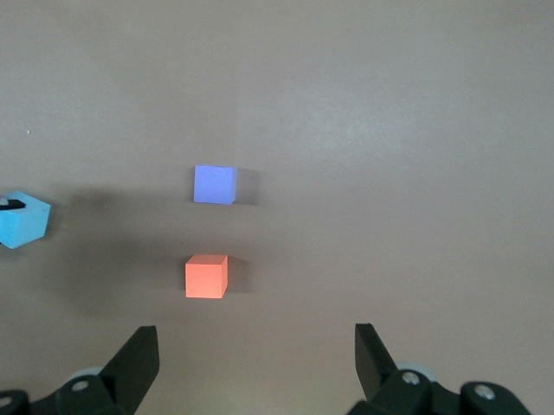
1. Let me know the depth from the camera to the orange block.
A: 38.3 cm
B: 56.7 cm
B: 56.7 cm
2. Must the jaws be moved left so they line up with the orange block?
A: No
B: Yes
B: Yes
